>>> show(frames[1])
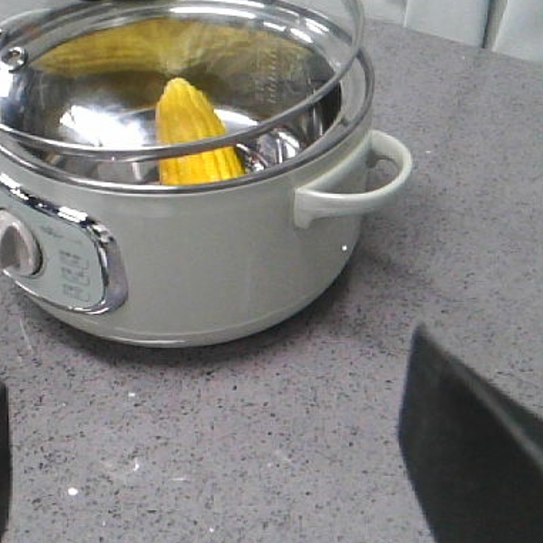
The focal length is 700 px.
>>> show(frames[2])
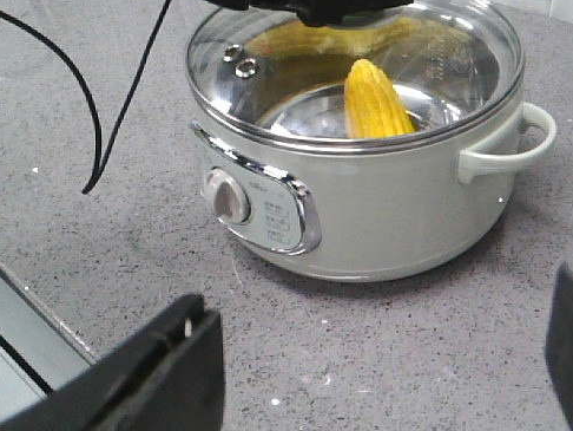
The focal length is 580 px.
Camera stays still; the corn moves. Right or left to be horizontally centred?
left
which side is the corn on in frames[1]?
left
